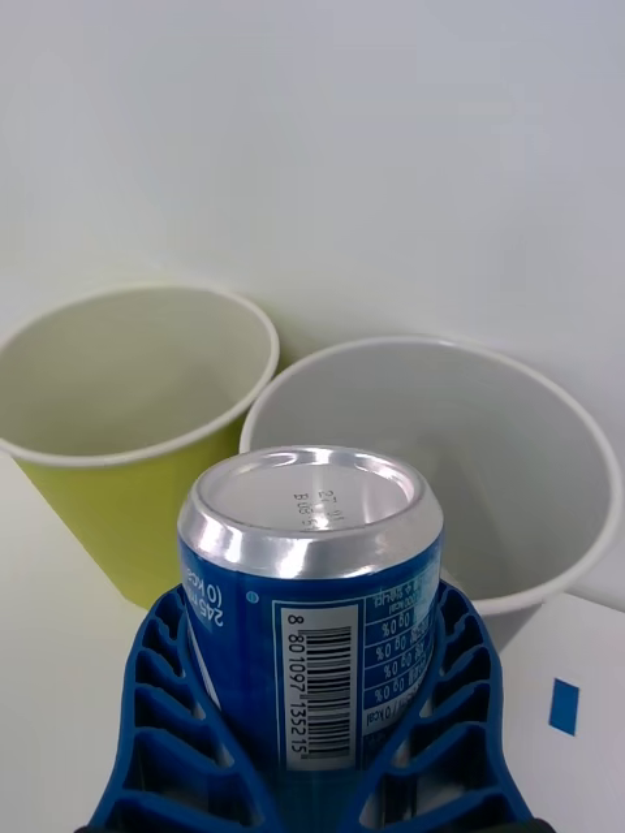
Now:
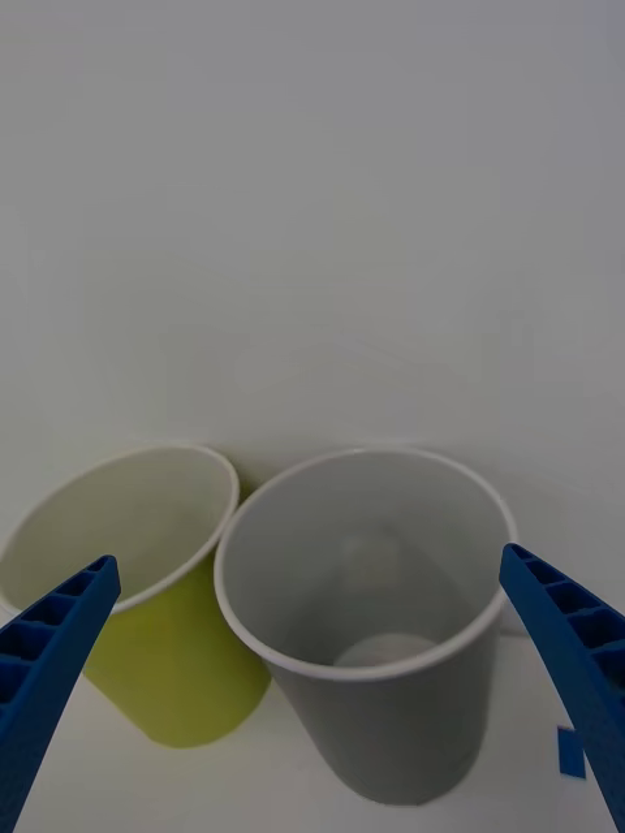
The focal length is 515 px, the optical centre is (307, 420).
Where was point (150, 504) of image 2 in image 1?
[166, 352]
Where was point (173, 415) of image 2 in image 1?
[214, 251]
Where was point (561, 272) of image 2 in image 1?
out of view
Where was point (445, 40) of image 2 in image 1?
out of view
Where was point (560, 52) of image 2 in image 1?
out of view
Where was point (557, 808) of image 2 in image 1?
[539, 756]
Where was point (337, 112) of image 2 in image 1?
out of view
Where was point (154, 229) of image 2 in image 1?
out of view
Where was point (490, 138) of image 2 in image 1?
out of view
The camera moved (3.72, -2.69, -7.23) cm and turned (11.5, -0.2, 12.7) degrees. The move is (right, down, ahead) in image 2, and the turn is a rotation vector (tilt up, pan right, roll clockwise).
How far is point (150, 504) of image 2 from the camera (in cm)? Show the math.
Match in image 1: (166, 352)
Lens distortion: small
Without the rotation = (166, 352) rotated by (-11.5, 0.2, -12.7) degrees = (168, 487)
Parallax in x = 168 - 150 = 18 px
Pixels from centre = 168 - 307 = -139 px
Depth = (focal length · move right - pixels from centre · move ahead) / parallax = (515 · 3.72 - (-139) · (-7.23)) / 18 = (1915.8 - 1004.97) / 18 = 910.83 / 18 = 50.6 cm
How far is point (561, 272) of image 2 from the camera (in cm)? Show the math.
Match in image 1: out of view, so can't triangulate
Depth by eye ≈ 31.2 cm
